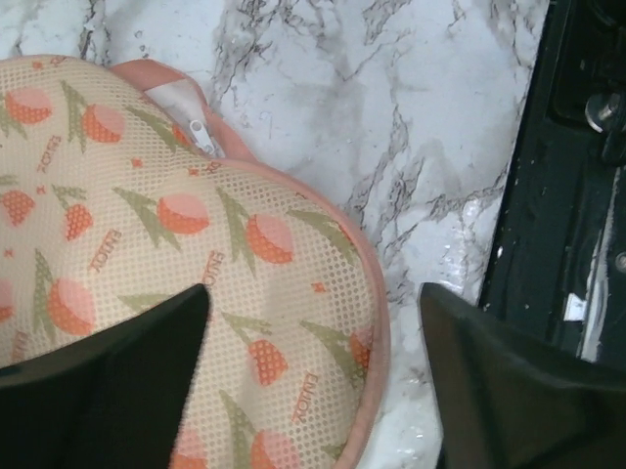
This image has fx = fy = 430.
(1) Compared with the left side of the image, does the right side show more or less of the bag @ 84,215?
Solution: Less.
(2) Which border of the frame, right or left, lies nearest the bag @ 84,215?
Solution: Left.
